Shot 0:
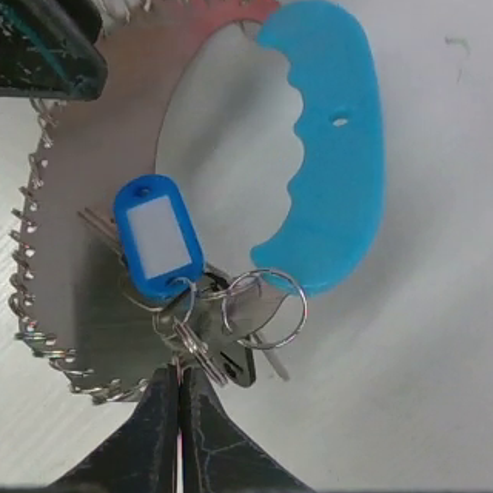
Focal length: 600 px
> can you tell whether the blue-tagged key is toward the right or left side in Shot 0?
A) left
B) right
A
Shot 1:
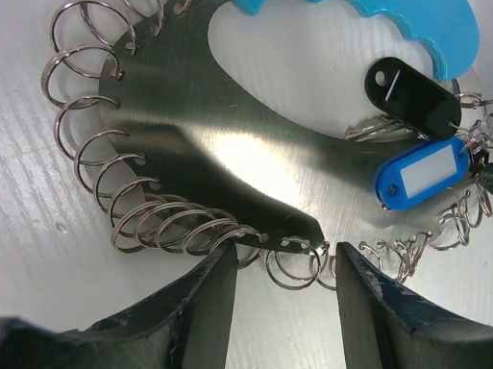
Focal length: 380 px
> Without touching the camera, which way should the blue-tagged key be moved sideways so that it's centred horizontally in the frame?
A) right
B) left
B
